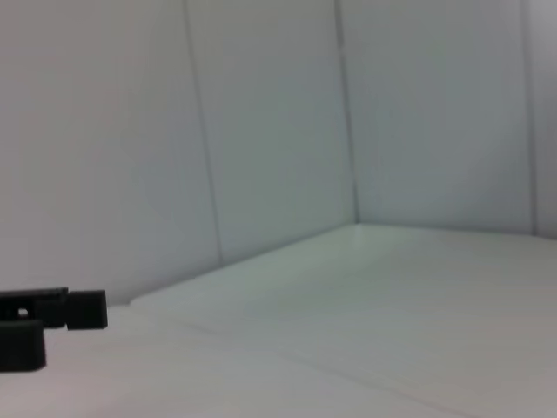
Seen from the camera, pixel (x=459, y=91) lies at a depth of 1.03 m.
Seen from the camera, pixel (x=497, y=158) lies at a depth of 1.00 m.
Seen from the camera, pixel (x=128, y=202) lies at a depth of 0.85 m.
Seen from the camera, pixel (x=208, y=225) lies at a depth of 0.97 m.
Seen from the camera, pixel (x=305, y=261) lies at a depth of 1.03 m.
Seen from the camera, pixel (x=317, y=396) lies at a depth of 0.48 m.
